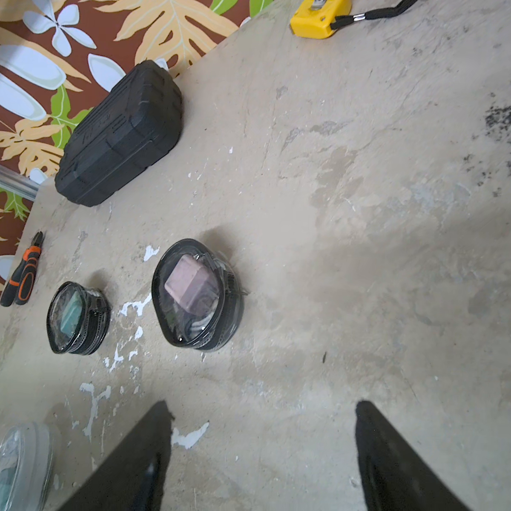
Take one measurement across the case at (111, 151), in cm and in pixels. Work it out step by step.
Real size ≈ 25.2 cm
Edges: (67, 198), (175, 83)
Apparent size = sqrt((175 - 67)^2 + (198 - 83)^2) = 158 px
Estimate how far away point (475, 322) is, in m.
0.168
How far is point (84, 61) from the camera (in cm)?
51.2
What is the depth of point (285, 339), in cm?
23.2
